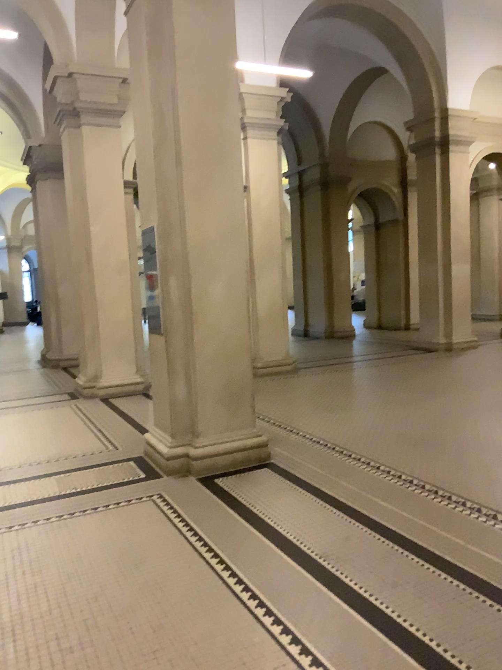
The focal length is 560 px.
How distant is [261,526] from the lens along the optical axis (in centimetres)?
348

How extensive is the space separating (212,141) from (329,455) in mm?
2785

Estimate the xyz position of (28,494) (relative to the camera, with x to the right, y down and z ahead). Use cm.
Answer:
(-165, 125, 415)

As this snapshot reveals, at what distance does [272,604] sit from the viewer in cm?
262

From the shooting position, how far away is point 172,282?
4.66 metres

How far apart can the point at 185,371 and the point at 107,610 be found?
2309 mm

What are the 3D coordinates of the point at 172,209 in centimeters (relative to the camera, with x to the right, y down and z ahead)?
(-63, -96, 452)

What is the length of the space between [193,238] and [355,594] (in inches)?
116

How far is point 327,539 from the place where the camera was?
3.26 metres

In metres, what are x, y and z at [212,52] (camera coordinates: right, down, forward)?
(-0.31, -2.23, 4.50)

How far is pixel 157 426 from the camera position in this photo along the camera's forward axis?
16.0 feet

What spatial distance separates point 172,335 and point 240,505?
160 cm

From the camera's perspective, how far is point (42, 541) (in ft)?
11.2

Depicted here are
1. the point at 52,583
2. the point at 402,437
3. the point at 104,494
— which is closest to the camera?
the point at 52,583

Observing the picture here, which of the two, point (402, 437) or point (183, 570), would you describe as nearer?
point (183, 570)

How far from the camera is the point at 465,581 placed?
2.74m

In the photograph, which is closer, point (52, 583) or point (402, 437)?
point (52, 583)

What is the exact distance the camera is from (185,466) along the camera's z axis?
457cm

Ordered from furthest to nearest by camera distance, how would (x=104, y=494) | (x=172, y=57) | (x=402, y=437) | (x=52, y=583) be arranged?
1. (x=402, y=437)
2. (x=172, y=57)
3. (x=104, y=494)
4. (x=52, y=583)

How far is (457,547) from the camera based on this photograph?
3.08 metres

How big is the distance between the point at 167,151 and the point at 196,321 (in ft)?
4.58

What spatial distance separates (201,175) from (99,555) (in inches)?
115
